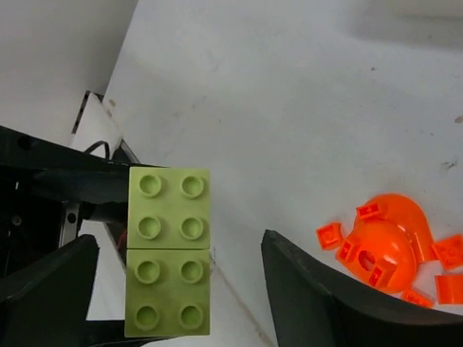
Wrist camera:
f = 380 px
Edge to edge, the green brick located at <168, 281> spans 3 cm.
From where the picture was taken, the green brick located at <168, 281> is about 14 cm away.
